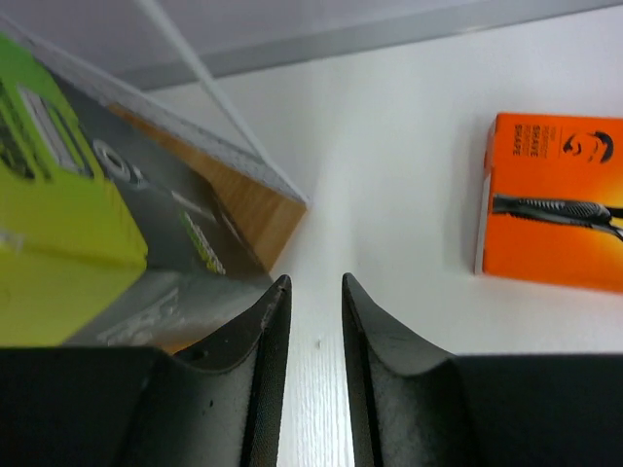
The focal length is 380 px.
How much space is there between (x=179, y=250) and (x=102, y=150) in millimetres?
45

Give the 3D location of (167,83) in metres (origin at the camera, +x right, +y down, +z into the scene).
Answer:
(-0.121, -0.124, 0.308)

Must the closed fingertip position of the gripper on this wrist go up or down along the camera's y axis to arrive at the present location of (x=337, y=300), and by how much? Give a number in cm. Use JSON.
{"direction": "down", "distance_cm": 2.4}

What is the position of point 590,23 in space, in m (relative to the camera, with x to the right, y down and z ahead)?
(0.182, -0.140, 0.250)

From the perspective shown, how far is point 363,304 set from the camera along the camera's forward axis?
0.355 feet

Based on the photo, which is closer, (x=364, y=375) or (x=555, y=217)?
(x=364, y=375)

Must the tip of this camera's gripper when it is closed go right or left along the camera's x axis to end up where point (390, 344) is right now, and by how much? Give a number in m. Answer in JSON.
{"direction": "right", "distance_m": 0.017}

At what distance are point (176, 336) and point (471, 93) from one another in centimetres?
23.6

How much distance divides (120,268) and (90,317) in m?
0.02

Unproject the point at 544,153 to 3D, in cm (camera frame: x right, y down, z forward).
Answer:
(13.1, -4.7, 21.8)

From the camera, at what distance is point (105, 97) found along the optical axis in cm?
28.4

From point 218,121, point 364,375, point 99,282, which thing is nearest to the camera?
point 364,375

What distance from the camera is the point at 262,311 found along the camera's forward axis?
103mm

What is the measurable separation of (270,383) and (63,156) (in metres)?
0.09

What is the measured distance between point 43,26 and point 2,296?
0.29 m

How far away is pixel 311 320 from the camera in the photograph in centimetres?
24.9

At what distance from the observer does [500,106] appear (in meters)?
0.25

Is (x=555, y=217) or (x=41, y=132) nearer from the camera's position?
(x=41, y=132)

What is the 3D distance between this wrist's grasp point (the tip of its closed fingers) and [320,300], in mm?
104

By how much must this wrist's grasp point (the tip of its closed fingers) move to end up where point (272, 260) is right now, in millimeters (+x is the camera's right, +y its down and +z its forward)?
(-28, -2, 100)

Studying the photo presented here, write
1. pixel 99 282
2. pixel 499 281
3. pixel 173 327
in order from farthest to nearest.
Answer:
pixel 499 281
pixel 173 327
pixel 99 282

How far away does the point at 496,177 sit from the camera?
0.722ft

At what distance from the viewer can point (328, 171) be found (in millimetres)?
265

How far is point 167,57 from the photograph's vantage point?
0.31 metres

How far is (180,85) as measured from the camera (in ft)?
1.00

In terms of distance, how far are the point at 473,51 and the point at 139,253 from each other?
0.26 meters
